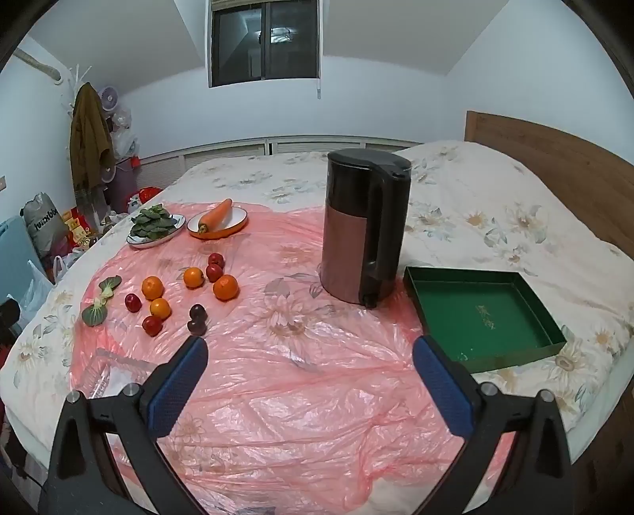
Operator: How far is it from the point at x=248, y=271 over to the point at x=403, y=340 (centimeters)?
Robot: 30.6 cm
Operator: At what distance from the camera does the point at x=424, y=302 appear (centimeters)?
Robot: 39.2 cm
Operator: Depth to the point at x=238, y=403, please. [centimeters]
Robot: 23.4 cm
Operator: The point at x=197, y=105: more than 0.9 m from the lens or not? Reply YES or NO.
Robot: YES
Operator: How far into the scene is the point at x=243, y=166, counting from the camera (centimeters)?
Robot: 119.8 cm
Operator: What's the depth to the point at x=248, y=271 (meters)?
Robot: 0.462 m
